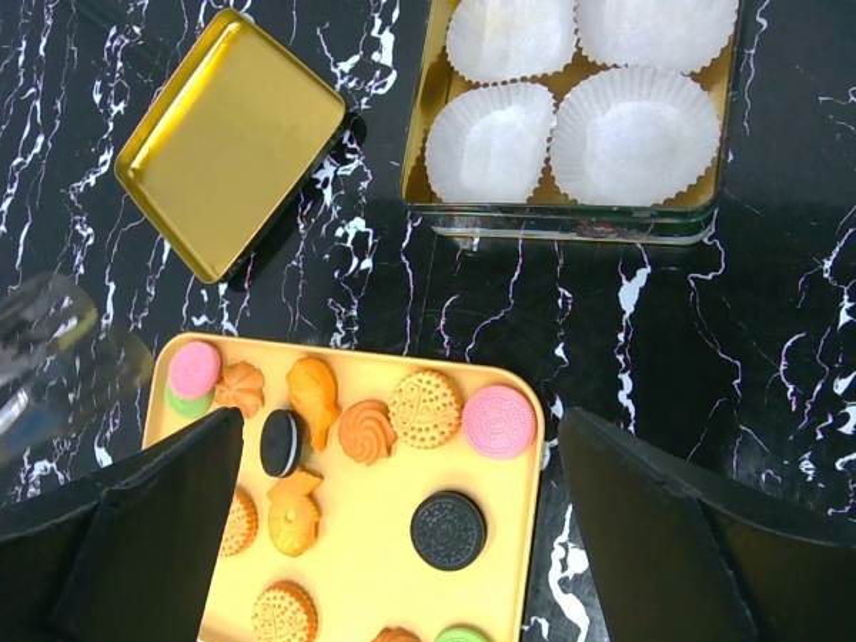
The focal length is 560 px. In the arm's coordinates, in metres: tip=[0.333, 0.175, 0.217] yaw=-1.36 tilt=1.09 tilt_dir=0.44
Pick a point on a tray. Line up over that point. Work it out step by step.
Tray: at (357, 564)
Going straight down, the gripper lands at: (538, 434)
Error right in the image ≈ -0.125 m
Error up in the image ≈ -0.082 m
Image right, in the arm's axes = (cos(yaw), sin(yaw)) = (cos(-1.36), sin(-1.36)) = (0.209, -0.978)
Image up, in the arm's axes = (-sin(yaw), cos(yaw)) = (0.978, 0.209)
Move = error right × image right + error up × image up = -0.125 × (0.209, -0.978) + (-0.082) × (0.978, 0.209) = (-0.106, 0.105) m
New position = tip + move = (0.333, 0.175) + (-0.106, 0.105) = (0.227, 0.280) m
Distance to move = √((-0.106)² + 0.105²) = 0.149 m
Lined up already (within 0.02 m)? 0.149 ≥ 0.02, so no
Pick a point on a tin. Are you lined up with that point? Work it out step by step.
Tin: at (557, 220)
Going straight down, the gripper lands at: (538, 434)
Error right in the image ≈ 0.023 m
Error up in the image ≈ 0.115 m
Image right, in the arm's axes = (cos(yaw), sin(yaw)) = (cos(-1.36), sin(-1.36)) = (0.209, -0.978)
Image up, in the arm's axes = (-sin(yaw), cos(yaw)) = (0.978, 0.209)
Move = error right × image right + error up × image up = 0.023 × (0.209, -0.978) + 0.115 × (0.978, 0.209) = (0.117, 0.002) m
New position = tip + move = (0.333, 0.175) + (0.117, 0.002) = (0.450, 0.177) m
Distance to move = √(0.117² + 0.002²) = 0.117 m
Lined up (within 0.02 m)? 0.117 ≥ 0.02, so no
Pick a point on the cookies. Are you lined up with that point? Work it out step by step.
Cookies: at (450, 530)
Going straight down, the gripper lands at: (538, 434)
Error right in the image ≈ -0.055 m
Error up in the image ≈ -0.055 m
Image right, in the arm's axes = (cos(yaw), sin(yaw)) = (cos(-1.36), sin(-1.36)) = (0.209, -0.978)
Image up, in the arm's axes = (-sin(yaw), cos(yaw)) = (0.978, 0.209)
Move = error right × image right + error up × image up = -0.055 × (0.209, -0.978) + (-0.055) × (0.978, 0.209) = (-0.065, 0.042) m
New position = tip + move = (0.333, 0.175) + (-0.065, 0.042) = (0.268, 0.217) m
Distance to move = √((-0.065)² + 0.042²) = 0.077 m
Lined up (within 0.02 m)? 0.077 ≥ 0.02, so no
